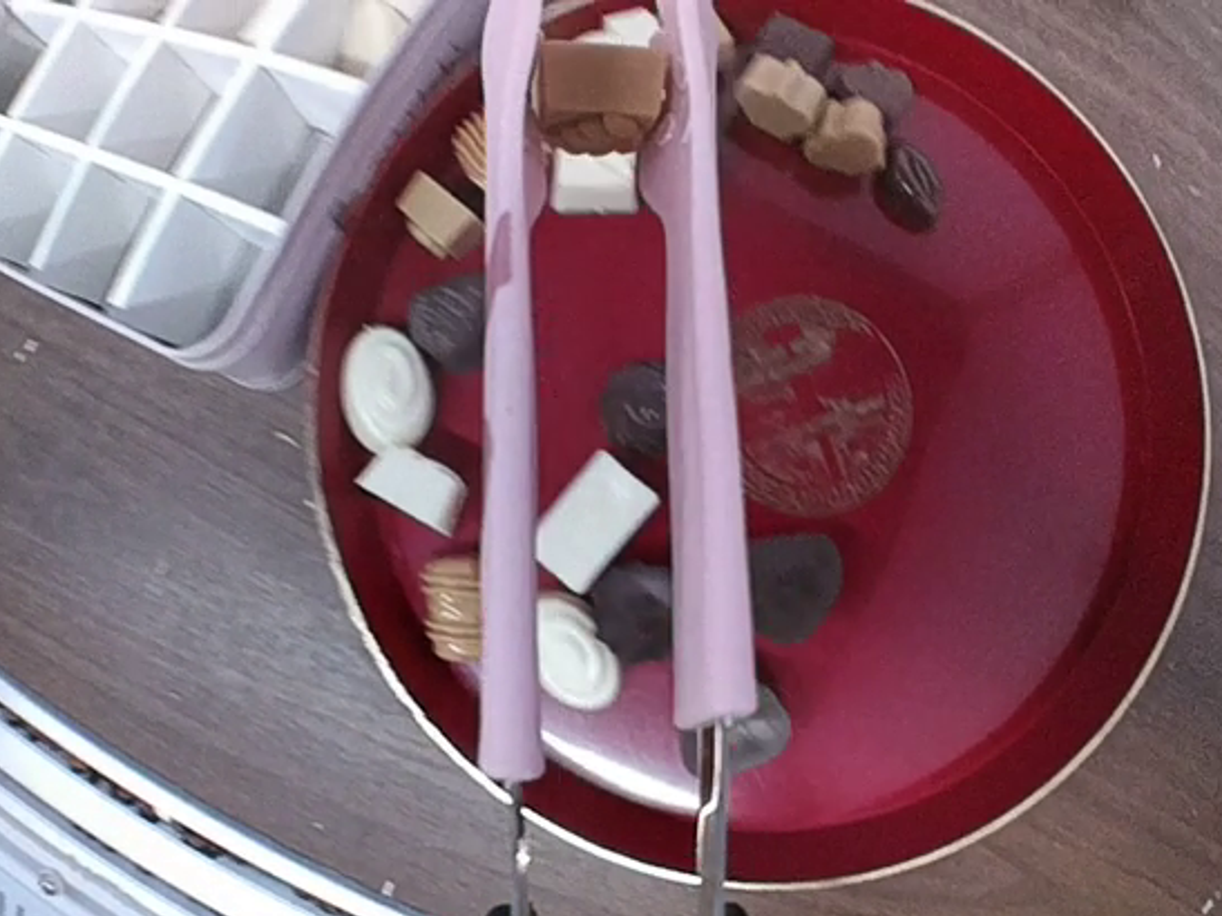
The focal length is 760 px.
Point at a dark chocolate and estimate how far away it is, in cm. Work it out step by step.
Position in the image: (796, 570)
Edge pixels: (795, 535), (795, 642)
Span in the image = 642 - 535 = 107 px
Physical span ≈ 3.1 cm
Depth = focal length · physical span / span in the image = 760 · 3.1 / 107 = 22.0 cm
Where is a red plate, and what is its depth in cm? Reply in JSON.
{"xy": [975, 396], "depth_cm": 23.3}
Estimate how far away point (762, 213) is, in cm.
23.0
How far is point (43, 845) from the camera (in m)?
0.235
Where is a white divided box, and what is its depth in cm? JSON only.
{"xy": [126, 150], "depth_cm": 19.2}
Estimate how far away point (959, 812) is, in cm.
22.4
